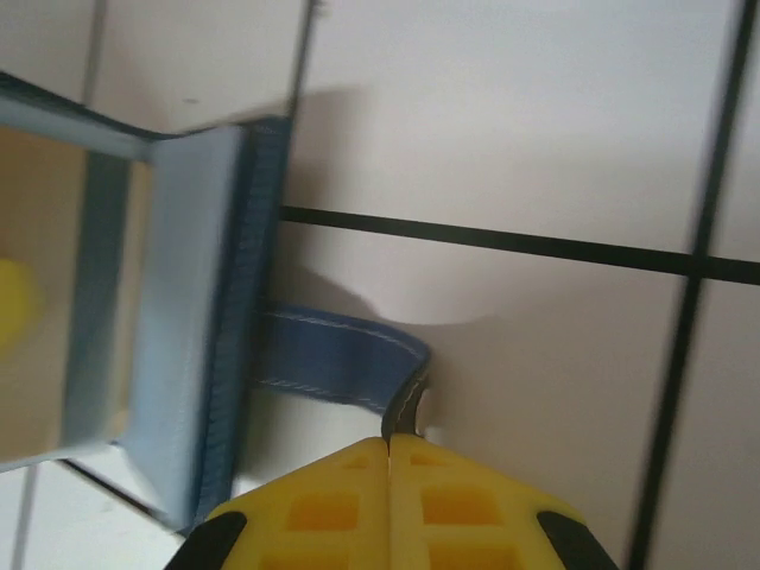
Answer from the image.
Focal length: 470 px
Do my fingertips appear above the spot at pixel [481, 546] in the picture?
yes
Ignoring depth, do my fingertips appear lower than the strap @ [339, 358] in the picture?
yes
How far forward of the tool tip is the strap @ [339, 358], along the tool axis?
2.7 centimetres
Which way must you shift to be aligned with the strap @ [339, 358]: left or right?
left
